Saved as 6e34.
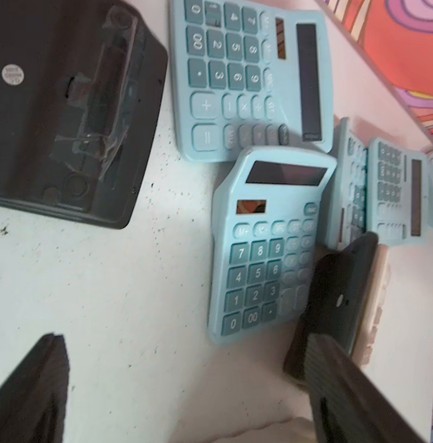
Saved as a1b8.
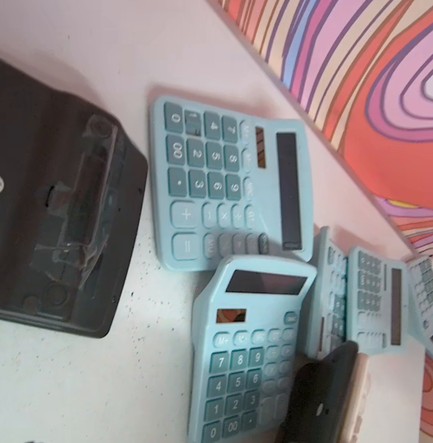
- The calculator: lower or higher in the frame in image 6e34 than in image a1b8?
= higher
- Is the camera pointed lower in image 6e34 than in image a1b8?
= yes
